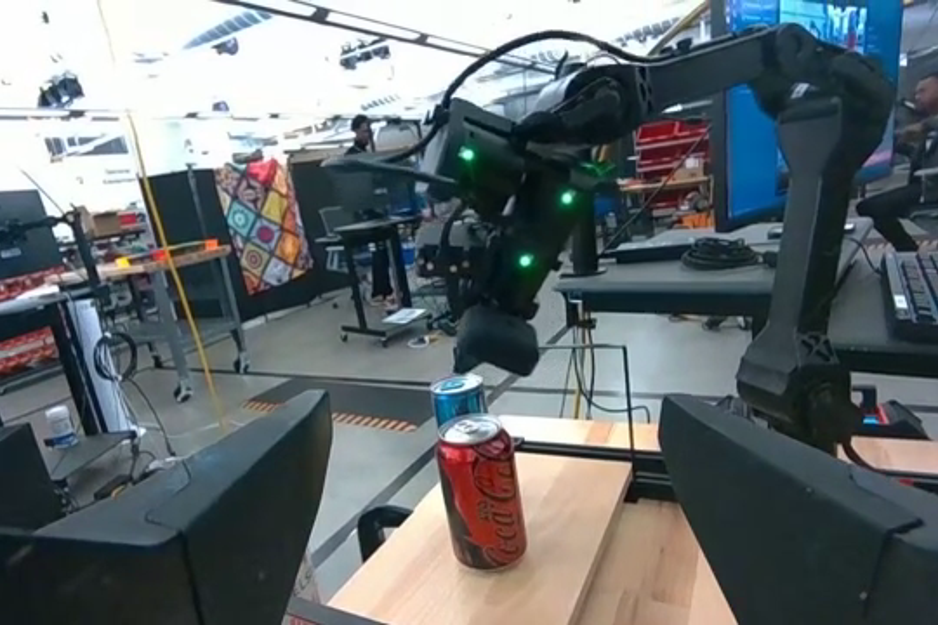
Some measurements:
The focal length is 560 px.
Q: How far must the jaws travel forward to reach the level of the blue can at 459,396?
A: Approximately 38.2 centimetres.
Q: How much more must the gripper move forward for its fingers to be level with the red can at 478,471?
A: Approximately 28.7 centimetres.
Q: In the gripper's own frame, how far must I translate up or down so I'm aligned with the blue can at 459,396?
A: Down: 19.8 centimetres.
